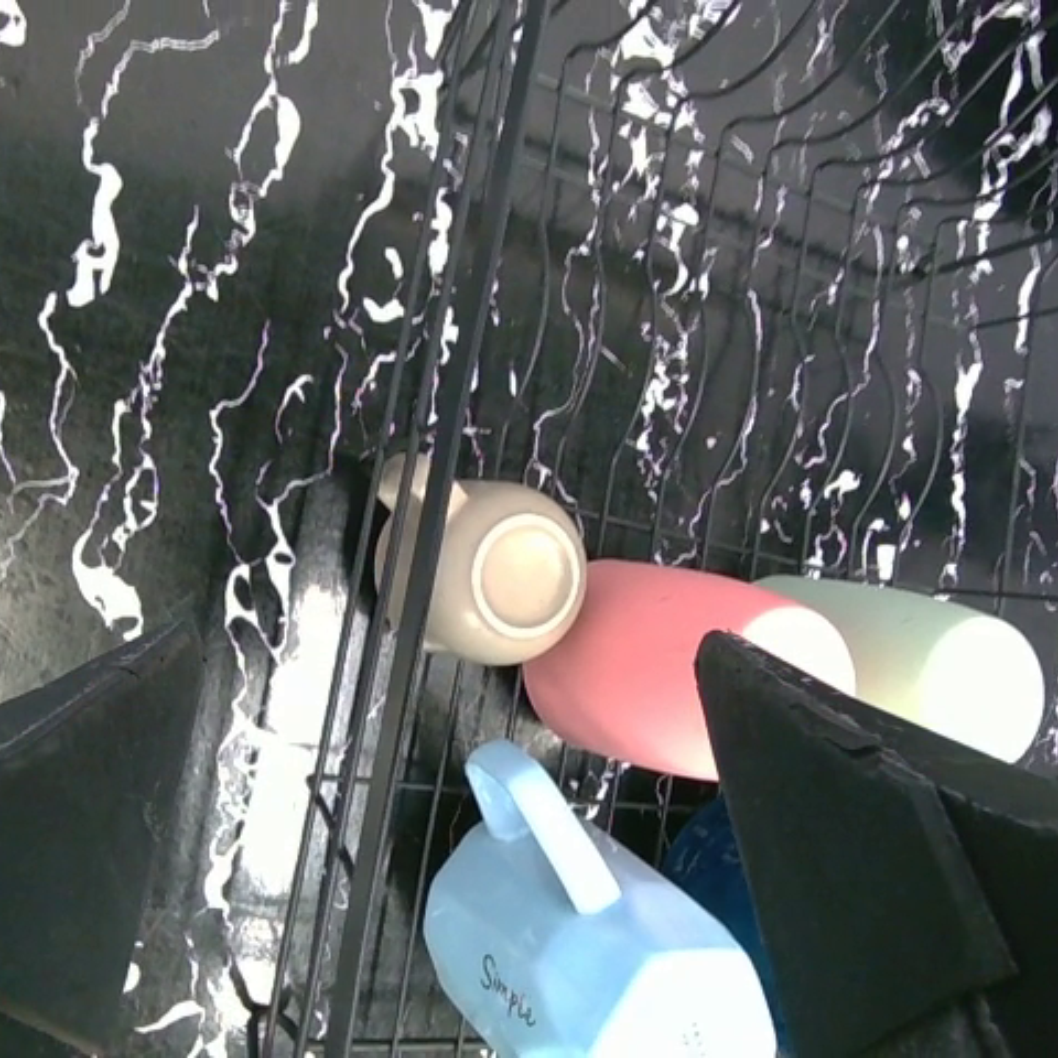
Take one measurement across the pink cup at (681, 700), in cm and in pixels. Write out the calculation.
True size ~ 6.5 cm
Opposite edges: (662, 770), (717, 577)
Size in the image = sqrt((717 - 662)**2 + (770 - 577)**2) = 201 px
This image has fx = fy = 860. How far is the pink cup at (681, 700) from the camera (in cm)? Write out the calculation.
Depth = focal length * true size / size in the image = 860 * 6.5 / 201 = 27.8 cm
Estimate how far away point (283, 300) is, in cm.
33.1
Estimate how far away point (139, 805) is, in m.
0.120
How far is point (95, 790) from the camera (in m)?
0.105
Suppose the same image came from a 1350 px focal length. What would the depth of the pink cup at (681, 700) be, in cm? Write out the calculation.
Depth = focal length * true size / size in the image = 1350 * 6.5 / 201 = 43.7 cm
